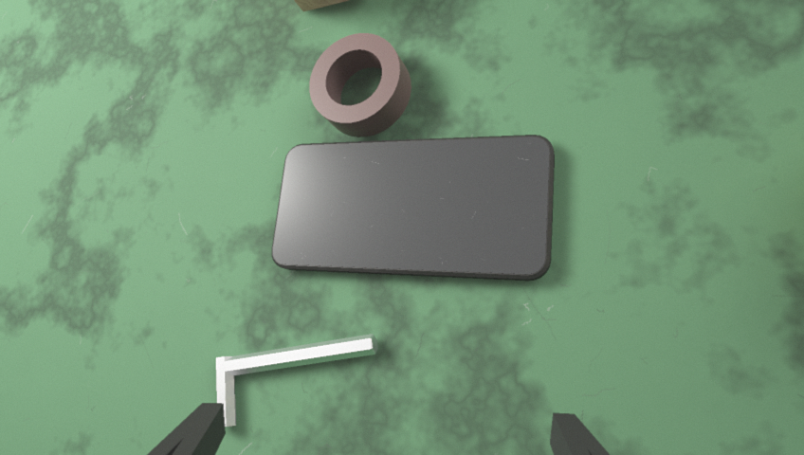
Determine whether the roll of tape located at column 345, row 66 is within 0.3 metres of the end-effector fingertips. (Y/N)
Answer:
Y
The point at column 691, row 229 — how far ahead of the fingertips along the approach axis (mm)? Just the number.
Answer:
140
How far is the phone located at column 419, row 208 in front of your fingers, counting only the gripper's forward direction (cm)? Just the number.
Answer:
17.4
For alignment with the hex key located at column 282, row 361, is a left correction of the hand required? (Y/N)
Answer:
Y
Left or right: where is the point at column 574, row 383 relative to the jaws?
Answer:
right
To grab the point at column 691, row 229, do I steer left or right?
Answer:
right
